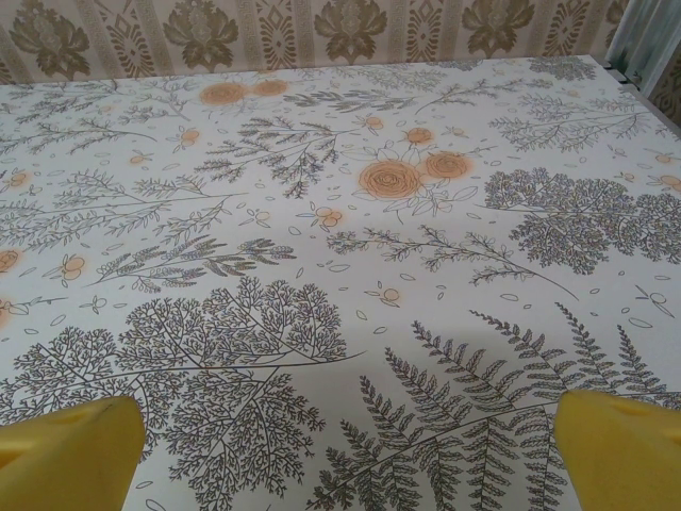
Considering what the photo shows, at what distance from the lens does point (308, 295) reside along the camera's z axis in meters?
0.21

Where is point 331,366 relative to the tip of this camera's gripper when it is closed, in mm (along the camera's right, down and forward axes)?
(-7, 14, 92)

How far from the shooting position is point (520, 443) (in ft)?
0.53

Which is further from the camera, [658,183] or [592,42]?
[592,42]

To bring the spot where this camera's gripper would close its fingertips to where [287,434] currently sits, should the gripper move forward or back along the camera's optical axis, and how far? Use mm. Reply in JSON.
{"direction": "forward", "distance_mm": 72}

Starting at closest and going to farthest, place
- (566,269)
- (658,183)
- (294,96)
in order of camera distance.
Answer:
1. (566,269)
2. (658,183)
3. (294,96)

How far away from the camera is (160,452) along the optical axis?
0.16 m

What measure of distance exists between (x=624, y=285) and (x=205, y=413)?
210 mm

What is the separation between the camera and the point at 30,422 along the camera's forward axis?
7.9 cm

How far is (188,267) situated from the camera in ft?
0.74

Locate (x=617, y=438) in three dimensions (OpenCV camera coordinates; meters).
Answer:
(0.049, 0.033, 0.074)

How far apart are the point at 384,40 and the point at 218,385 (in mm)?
365

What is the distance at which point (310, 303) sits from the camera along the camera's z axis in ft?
0.68

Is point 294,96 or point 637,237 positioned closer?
point 637,237

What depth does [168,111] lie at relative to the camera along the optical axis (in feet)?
1.11

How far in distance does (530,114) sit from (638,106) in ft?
0.29

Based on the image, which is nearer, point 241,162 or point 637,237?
point 637,237

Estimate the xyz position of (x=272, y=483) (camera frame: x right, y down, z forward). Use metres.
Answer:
(-0.026, 0.085, 0.154)

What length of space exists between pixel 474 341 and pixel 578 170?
0.517ft

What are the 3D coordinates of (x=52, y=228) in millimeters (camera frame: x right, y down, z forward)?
(-176, -16, 249)

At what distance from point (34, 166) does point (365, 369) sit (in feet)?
0.92

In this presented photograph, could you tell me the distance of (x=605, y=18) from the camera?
1.322ft

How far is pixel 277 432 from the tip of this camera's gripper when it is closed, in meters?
0.09

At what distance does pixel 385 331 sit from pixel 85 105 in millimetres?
328

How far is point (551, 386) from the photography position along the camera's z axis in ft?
0.57

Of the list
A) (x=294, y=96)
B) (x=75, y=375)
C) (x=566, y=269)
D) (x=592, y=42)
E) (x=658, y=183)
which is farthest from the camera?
(x=592, y=42)

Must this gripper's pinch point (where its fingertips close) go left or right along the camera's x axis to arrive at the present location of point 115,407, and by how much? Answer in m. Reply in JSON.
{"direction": "left", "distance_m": 0.048}
